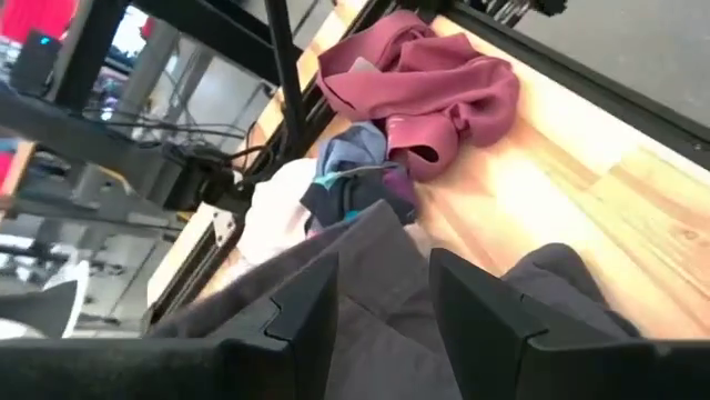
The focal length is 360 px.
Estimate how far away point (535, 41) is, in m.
0.317
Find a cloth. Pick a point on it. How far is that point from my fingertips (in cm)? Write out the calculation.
Where the fingertips would meet: pixel (391, 266), depth ≈ 11.0 cm
Cloth: pixel (442, 92), depth ≈ 32.9 cm
Ahead = object depth - fingertip depth = 32.9 - 11.0 = 21.9 cm
Right of the fingertips ≈ 6.7 cm
Down from the fingertips ≈ -12.0 cm
Distance = √(ahead² + right² + down²) = √(21.9² + 6.7² + (-12.0)²) = 25.9 cm
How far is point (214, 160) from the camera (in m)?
0.509
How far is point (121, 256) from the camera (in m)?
2.895
